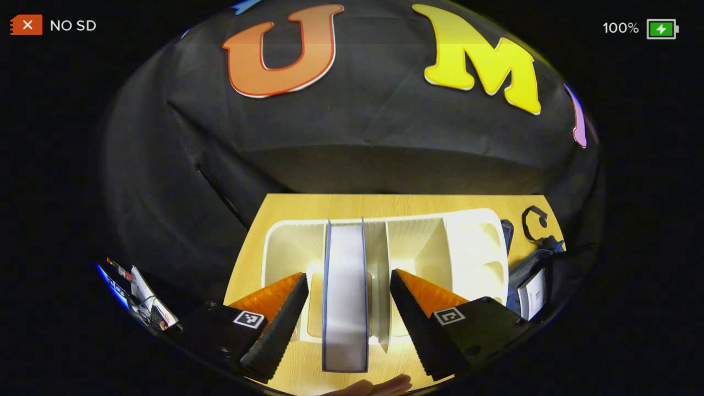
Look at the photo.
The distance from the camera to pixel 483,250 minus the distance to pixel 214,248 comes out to -33 cm.
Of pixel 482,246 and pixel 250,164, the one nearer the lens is pixel 482,246.
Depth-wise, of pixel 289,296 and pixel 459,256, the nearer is pixel 289,296.
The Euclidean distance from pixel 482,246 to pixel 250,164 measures 59 cm.
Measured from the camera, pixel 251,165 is 45 cm away.
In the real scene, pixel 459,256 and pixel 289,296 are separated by 22 cm, point to point.
